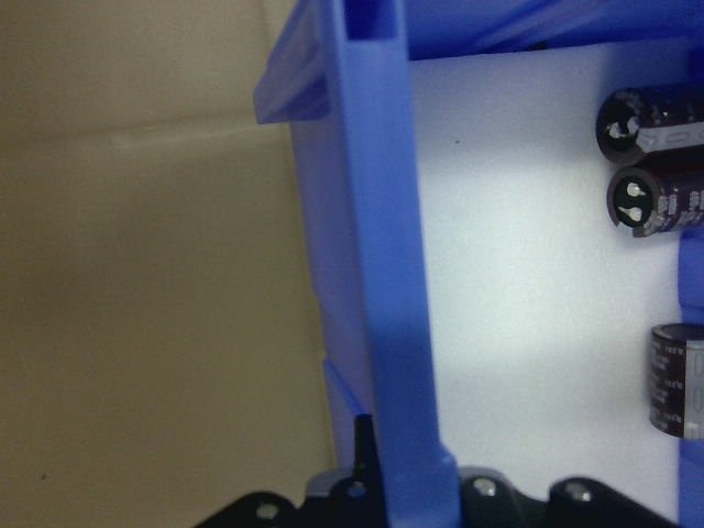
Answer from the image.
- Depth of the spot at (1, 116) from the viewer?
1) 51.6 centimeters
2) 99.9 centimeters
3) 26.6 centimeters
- 3) 26.6 centimeters
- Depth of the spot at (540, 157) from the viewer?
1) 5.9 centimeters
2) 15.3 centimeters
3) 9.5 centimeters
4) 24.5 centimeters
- 4) 24.5 centimeters
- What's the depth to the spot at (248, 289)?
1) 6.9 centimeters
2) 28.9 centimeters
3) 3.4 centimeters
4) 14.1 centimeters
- 2) 28.9 centimeters
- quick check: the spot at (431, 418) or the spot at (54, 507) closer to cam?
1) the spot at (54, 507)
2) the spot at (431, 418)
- 2) the spot at (431, 418)
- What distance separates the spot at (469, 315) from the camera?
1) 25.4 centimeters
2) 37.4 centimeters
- 1) 25.4 centimeters
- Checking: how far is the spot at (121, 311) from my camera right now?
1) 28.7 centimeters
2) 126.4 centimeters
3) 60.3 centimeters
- 1) 28.7 centimeters
